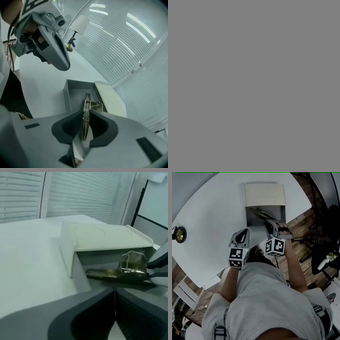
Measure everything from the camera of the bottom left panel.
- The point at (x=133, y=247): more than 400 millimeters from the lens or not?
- no
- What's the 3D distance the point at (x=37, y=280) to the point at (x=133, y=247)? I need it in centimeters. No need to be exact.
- 24 centimeters
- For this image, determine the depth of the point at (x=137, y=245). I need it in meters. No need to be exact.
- 0.28 meters
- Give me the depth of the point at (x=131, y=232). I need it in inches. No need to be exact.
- 15 inches
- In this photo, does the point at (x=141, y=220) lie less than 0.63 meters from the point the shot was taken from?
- no
